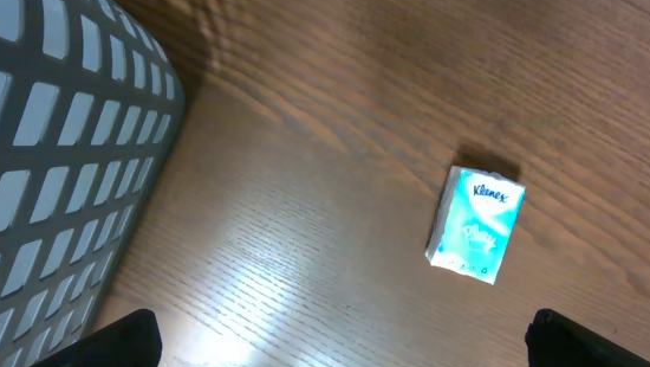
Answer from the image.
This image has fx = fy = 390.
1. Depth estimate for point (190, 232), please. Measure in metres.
0.32 meters, roughly.
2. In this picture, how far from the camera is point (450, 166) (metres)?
About 0.30 meters.
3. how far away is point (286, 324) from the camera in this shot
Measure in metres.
About 0.32 meters from the camera.
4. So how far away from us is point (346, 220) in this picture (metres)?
It's about 0.31 meters away.
